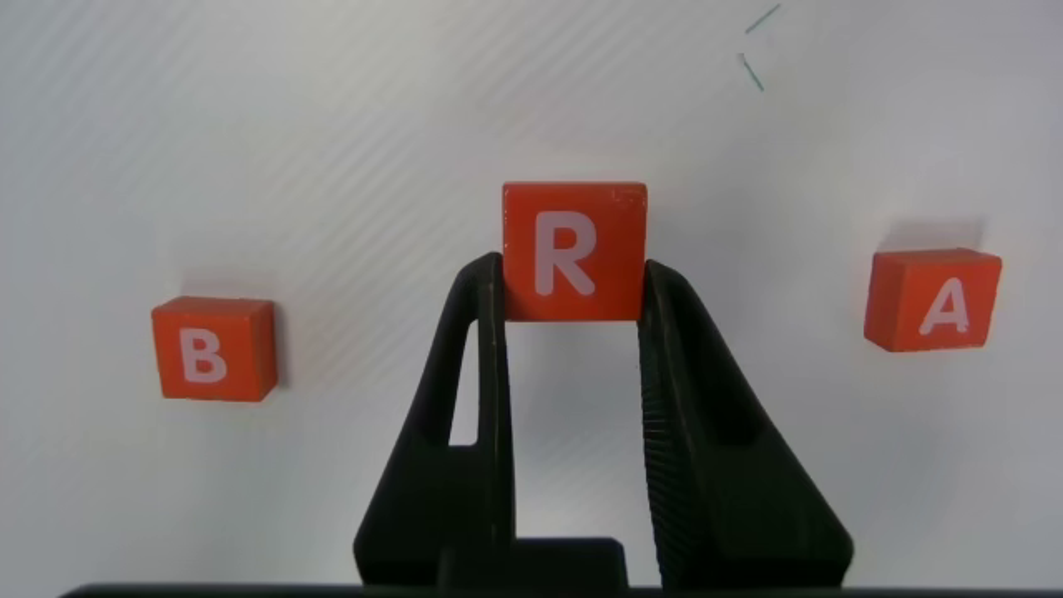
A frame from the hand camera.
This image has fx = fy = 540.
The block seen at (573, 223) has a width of 29mm.
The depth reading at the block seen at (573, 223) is 109mm.
